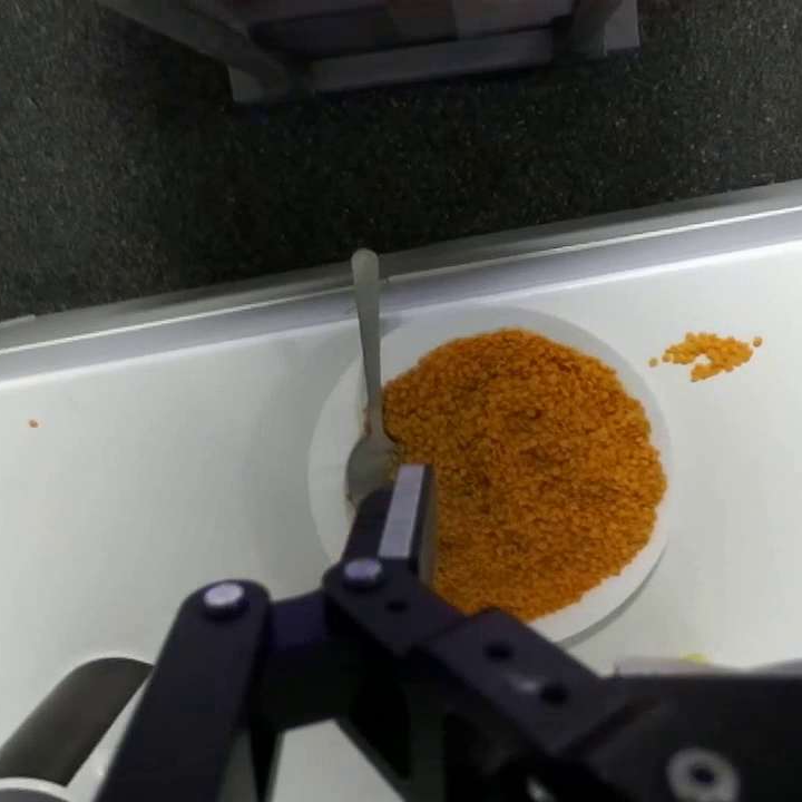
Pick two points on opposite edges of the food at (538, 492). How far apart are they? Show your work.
Actual size ≈ 14.7 cm
Edges: (489, 333), (572, 602)
Size in the image = √((572 − 489)² + (602 − 333)²) = 282 px
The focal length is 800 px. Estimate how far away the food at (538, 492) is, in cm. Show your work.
Distance from the camera = focal length × actual size / size in the image = 800 × 14.7 / 282 = 41.7 cm
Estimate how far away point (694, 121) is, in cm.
121.4
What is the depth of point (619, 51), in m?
1.19
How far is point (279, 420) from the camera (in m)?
0.41
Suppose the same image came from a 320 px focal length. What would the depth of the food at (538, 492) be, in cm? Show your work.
Distance from the camera = focal length × actual size / size in the image = 320 × 14.7 / 282 = 16.7 cm
